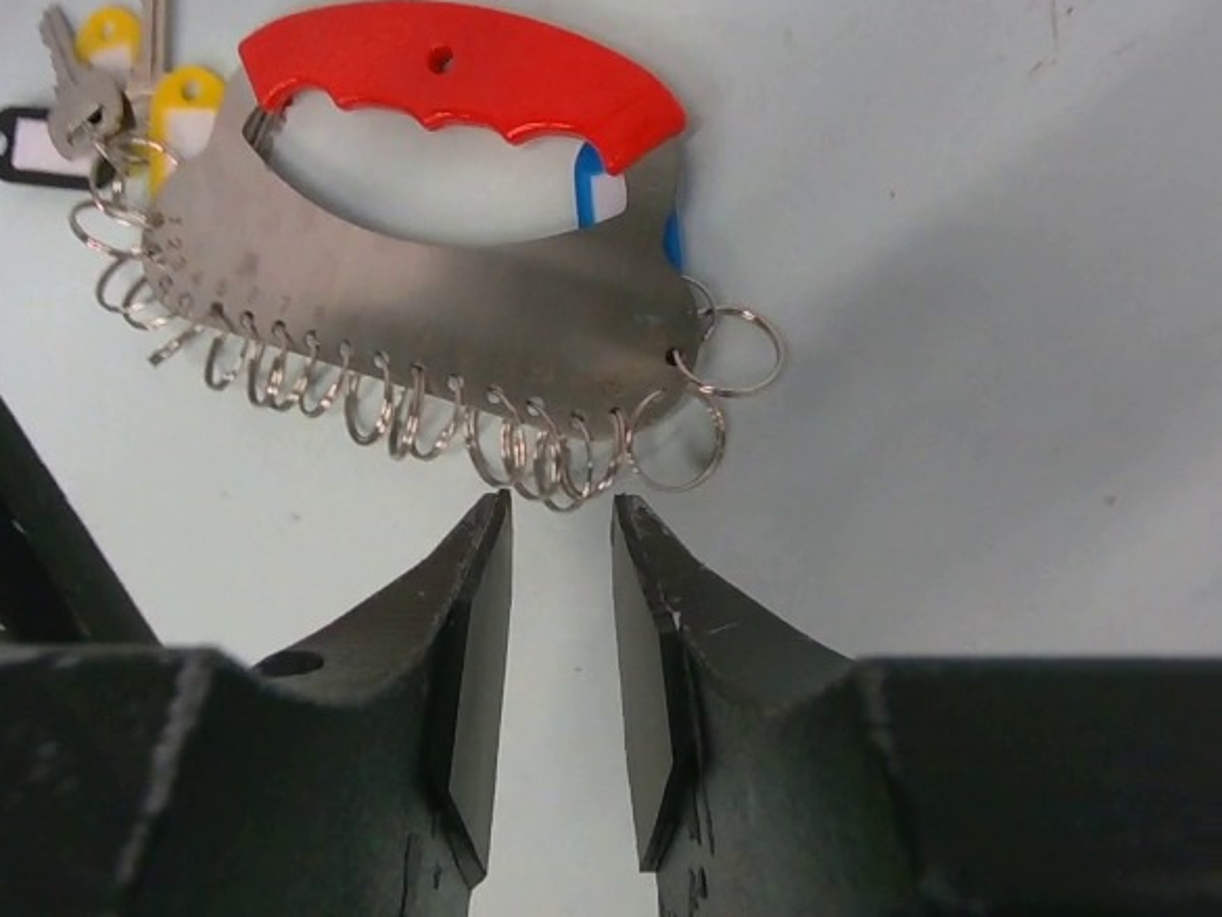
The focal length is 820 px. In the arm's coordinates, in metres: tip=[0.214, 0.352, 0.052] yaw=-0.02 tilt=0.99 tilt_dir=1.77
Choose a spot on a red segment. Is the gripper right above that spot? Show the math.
Red segment: pixel (439, 61)
Spot straight below the gripper: (616, 503)
Offset right in the image ~ -0.042 m
Offset up in the image ~ 0.108 m
Image right, in the arm's axes = (cos(yaw), sin(yaw)) = (cos(-0.02), sin(-0.02)) = (1.000, -0.020)
Image up, in the arm's axes = (-sin(yaw), cos(yaw)) = (0.020, 1.000)
Move = offset right * image right + offset up * image up = -0.042 * (1.000, -0.020) + 0.108 * (0.020, 1.000) = (-0.040, 0.109) m
Target = tip + move = (0.214, 0.352) + (-0.040, 0.109) = (0.174, 0.461) m
Distance to move = sqrt((-0.040)**2 + 0.109**2) = 0.116 m
Lined up (within 0.02 m)? 0.116 >= 0.02, so no
